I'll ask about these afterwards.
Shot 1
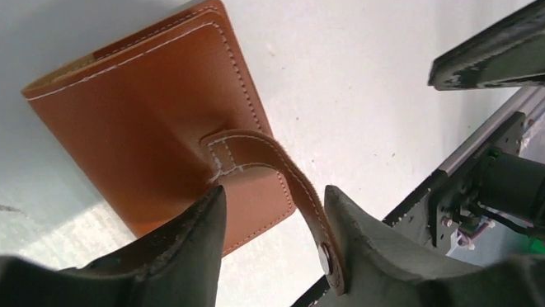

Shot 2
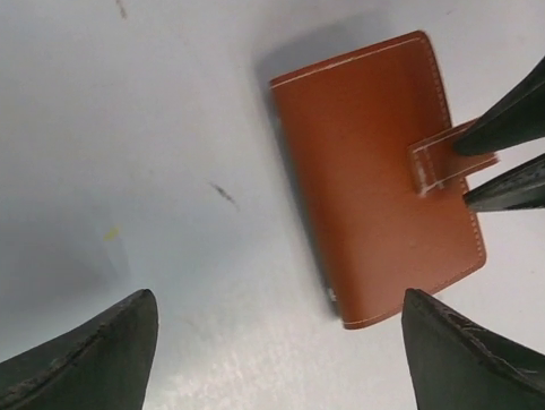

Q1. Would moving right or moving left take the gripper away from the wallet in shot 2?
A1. left

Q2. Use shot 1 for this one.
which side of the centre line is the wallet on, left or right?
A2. left

